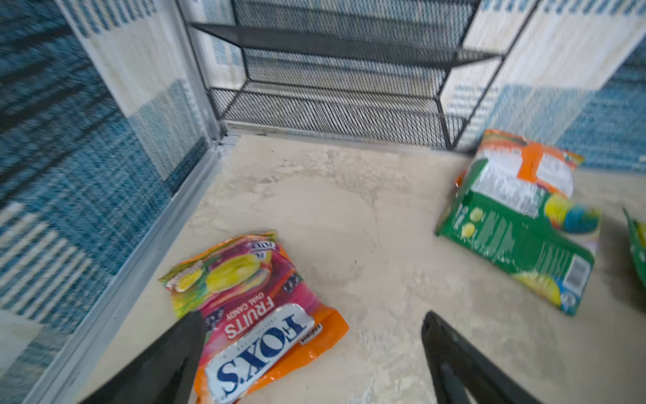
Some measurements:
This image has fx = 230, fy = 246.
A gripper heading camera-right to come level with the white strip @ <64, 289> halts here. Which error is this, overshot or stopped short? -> overshot
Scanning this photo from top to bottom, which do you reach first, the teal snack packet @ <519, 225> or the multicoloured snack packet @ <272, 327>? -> the teal snack packet
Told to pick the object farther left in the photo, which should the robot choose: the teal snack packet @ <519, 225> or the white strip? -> the white strip
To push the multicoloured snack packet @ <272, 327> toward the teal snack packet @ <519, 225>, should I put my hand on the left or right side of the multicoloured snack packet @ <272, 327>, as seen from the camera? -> left
